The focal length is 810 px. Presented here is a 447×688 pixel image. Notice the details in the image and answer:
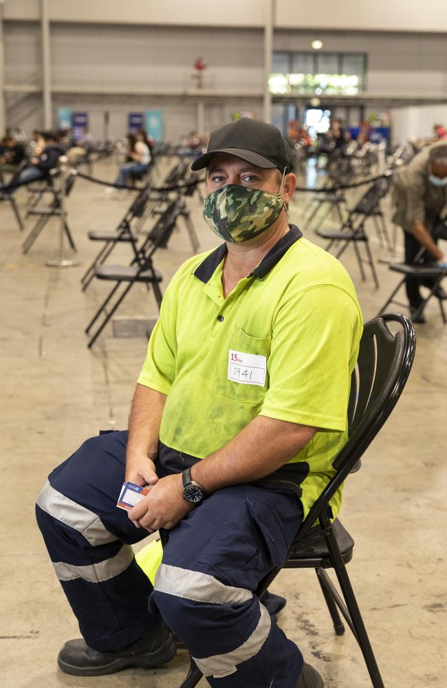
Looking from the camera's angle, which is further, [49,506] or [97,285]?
[97,285]

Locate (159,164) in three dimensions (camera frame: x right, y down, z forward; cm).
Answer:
(-216, -601, 2703)

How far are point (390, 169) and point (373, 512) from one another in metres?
6.63

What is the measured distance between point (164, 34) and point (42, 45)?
462 centimetres

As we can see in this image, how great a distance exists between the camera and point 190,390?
6.07 feet

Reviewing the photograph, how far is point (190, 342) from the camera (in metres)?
1.88

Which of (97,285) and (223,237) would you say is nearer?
(223,237)

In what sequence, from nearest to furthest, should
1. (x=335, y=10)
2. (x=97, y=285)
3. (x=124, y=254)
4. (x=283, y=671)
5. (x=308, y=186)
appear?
(x=283, y=671) → (x=97, y=285) → (x=124, y=254) → (x=308, y=186) → (x=335, y=10)

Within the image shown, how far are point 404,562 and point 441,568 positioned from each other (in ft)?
0.37

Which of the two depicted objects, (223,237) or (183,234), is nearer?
(223,237)

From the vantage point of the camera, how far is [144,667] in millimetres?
2066

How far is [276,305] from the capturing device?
5.71 ft

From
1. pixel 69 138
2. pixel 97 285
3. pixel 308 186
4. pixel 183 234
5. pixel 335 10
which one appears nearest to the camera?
pixel 97 285

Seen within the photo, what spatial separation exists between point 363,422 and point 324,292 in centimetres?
29

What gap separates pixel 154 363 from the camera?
206cm

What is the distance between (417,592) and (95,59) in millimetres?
30951

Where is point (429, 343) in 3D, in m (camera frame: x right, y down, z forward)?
(1.36, 0.00, 5.34)

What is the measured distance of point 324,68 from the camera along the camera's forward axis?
32.4m

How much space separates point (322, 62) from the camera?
106 ft

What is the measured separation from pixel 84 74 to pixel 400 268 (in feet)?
91.4

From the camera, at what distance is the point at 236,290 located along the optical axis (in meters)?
1.82

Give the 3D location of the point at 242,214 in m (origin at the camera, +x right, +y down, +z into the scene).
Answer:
(0.04, -0.29, 1.83)

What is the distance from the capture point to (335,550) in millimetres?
1804
